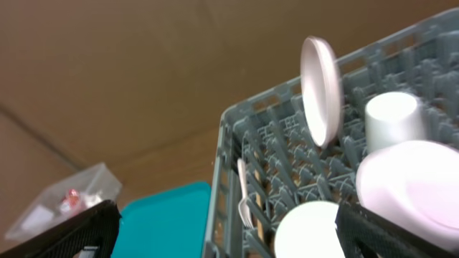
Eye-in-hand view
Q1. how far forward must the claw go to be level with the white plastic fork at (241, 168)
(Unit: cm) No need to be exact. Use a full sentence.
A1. The approach depth from the fingertips to the white plastic fork at (241, 168) is about 32 cm.

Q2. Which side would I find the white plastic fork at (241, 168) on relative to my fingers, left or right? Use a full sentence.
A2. Aligning the TCP with the white plastic fork at (241, 168) requires a shift to the right.

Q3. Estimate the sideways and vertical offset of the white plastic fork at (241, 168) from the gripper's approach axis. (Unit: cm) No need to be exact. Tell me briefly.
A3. Move 2 cm right and 20 cm down.

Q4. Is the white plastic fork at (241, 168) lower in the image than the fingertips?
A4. No.

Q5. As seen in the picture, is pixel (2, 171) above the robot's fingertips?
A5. Yes.

